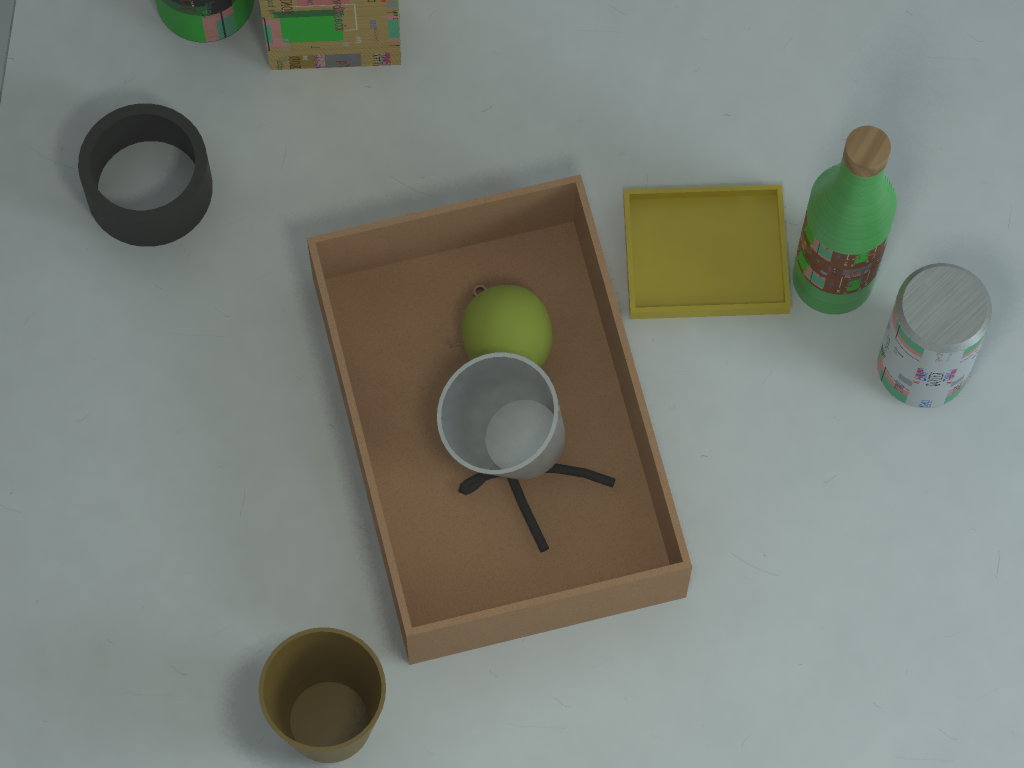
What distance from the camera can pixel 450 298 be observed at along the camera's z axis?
2287 mm

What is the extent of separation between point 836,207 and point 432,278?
1.051ft

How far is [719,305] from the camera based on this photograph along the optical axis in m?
2.275

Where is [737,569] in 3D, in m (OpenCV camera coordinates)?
(0.159, 0.131, 2.222)

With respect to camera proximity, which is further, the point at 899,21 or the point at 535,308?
the point at 899,21

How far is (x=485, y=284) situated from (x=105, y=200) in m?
0.280

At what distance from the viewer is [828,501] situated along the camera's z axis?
223.9 cm

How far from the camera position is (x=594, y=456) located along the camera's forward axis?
224.7 centimetres

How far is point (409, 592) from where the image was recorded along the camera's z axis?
221.2cm

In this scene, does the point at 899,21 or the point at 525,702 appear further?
the point at 899,21

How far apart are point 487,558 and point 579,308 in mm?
200

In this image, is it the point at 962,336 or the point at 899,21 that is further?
the point at 899,21

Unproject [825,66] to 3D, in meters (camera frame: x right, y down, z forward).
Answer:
(0.234, -0.237, 2.355)

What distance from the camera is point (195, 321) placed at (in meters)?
2.284

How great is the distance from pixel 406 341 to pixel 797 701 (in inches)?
15.04

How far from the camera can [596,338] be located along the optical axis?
7.471ft

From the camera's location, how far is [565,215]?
2.293 metres
